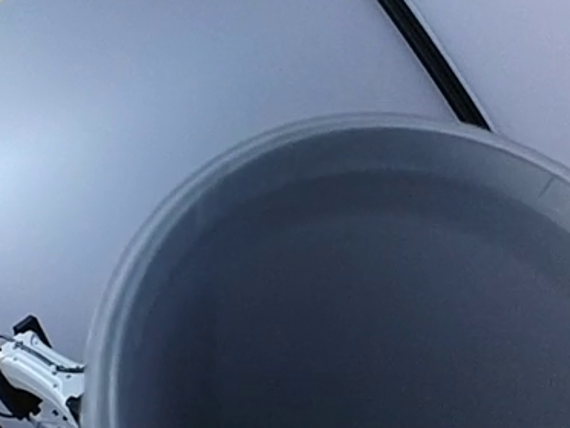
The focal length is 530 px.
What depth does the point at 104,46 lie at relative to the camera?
32.09 inches

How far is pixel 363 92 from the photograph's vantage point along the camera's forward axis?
0.877 metres

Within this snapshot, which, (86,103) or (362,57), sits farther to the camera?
(362,57)

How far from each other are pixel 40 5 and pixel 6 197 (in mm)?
331

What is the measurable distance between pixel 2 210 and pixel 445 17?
2.621ft

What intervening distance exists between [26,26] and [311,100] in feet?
1.685

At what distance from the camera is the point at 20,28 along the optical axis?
2.598ft

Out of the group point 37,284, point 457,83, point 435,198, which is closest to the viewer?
point 435,198

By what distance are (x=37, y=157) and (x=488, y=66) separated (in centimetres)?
74.6

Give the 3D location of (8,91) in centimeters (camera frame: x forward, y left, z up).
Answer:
(79.3, 47.1, 20.3)

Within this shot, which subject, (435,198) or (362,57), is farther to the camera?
(362,57)

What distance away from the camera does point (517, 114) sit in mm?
775

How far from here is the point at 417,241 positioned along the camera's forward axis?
130 mm

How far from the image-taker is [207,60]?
2.754 feet

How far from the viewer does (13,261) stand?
79.9 centimetres

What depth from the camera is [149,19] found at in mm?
824

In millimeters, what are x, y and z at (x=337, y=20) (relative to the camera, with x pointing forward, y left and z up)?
(869, -89, 335)

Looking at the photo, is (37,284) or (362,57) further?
(362,57)

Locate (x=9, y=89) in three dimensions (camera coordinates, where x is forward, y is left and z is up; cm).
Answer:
(79.3, 46.8, 20.6)

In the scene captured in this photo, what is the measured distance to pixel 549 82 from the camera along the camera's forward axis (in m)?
0.652

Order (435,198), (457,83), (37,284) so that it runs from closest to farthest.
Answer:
1. (435,198)
2. (37,284)
3. (457,83)

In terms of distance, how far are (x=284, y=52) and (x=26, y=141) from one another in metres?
0.458

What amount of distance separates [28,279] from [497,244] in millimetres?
836
